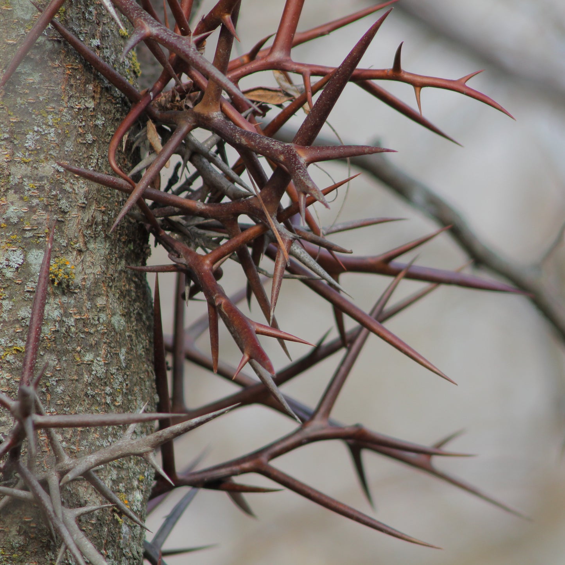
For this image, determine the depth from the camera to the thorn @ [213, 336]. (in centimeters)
33.4 centimeters
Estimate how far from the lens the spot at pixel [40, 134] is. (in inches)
13.7 inches
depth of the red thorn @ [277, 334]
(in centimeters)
32.6 centimeters
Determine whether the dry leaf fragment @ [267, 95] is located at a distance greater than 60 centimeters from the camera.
no
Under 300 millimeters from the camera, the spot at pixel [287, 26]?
no
